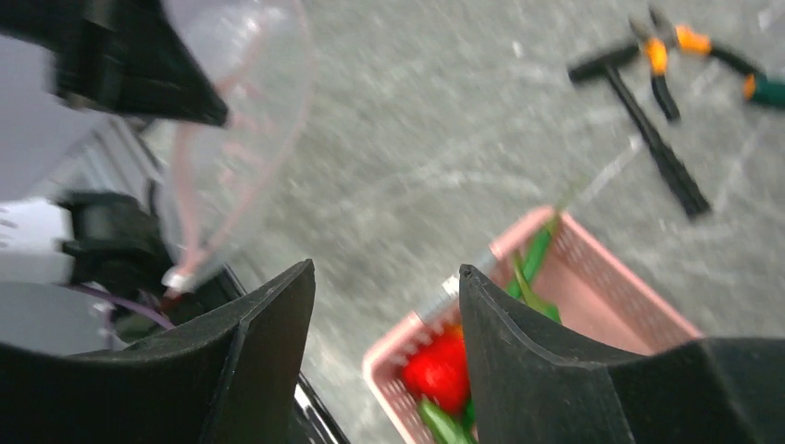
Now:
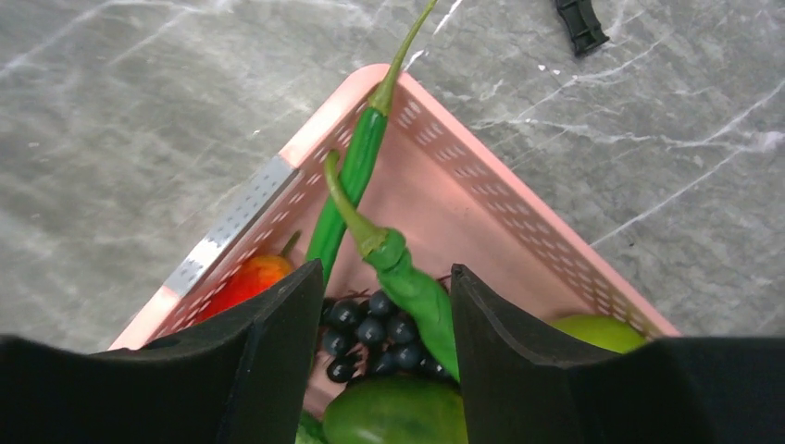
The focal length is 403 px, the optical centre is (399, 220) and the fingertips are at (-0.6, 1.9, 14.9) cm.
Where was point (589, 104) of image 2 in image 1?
[704, 248]
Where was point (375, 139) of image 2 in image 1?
[543, 247]
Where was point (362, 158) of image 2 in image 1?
[534, 256]
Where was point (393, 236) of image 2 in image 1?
[552, 306]
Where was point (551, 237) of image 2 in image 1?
[667, 326]
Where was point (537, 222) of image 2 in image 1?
[655, 312]
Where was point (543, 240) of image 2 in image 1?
[664, 333]
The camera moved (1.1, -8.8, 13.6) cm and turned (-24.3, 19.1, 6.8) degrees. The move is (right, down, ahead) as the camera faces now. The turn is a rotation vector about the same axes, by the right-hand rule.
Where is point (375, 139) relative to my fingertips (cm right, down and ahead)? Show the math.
Match in image 1: (543, 247)
Lens distortion: small
With the camera's turn undone = (543, 247) rotated by (24.3, -19.1, -6.8) degrees = (398, 62)
Parallax in y = 62 - 139 = -77 px
Pixels from centre = 62 - 220 = -158 px
Depth = (focal length * move down - pixels from centre * move ahead) / parallax = (403 * (-8.8) - (-158) * 13.6) / (-77) = (-3546.4 - (-2148.8)) / (-77) = -1397.6 / (-77) = 18.2 cm
Right of the camera = (x - centre x) * depth / focal length = (375 - 399) * 18.2 / 403 = -1.1 cm
Down from the camera = (y - centre y) * depth / focal length = (139 - 220) * 18.2 / 403 = -3.7 cm
Offset = (right, down, depth) - fingertips = (-1.1, -3.7, 18.2) - (-0.6, 1.9, 14.9) = (-0.5, -5.6, 3.3) cm
Between the fingers? no
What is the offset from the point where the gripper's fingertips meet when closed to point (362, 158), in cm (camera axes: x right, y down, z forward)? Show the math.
Match in image 1: (534, 256)
Lens distortion: small
With the camera's turn undone = (534, 256) rotated by (24.3, -19.1, -6.8) degrees = (390, 73)
Parallax in y = 73 - 158 = -85 px
Pixels from centre = 73 - 220 = -147 px
Depth = (focal length * move down - pixels from centre * move ahead) / parallax = (403 * (-8.8) - (-147) * 13.6) / (-85) = (-3546.4 - (-1999.2)) / (-85) = -1547.2 / (-85) = 18.2 cm
Right of the camera = (x - centre x) * depth / focal length = (362 - 399) * 18.2 / 403 = -1.7 cm
Down from the camera = (y - centre y) * depth / focal length = (158 - 220) * 18.2 / 403 = -2.8 cm
Offset = (right, down, depth) - fingertips = (-1.7, -2.8, 18.2) - (-0.6, 1.9, 14.9) = (-1.1, -4.7, 3.3) cm
Between the fingers? no
